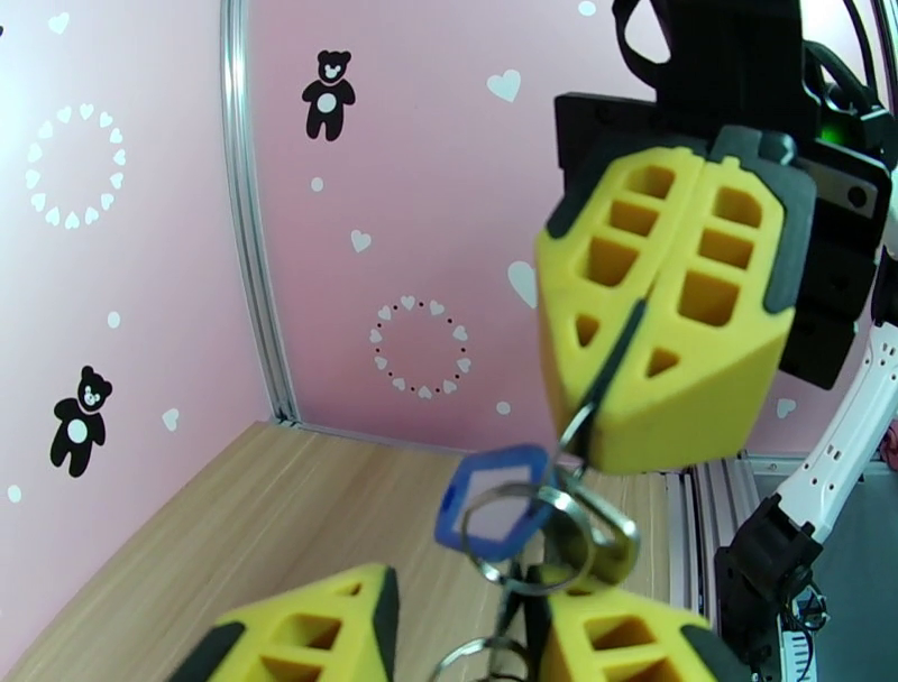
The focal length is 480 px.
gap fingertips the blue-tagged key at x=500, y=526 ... 24 mm.
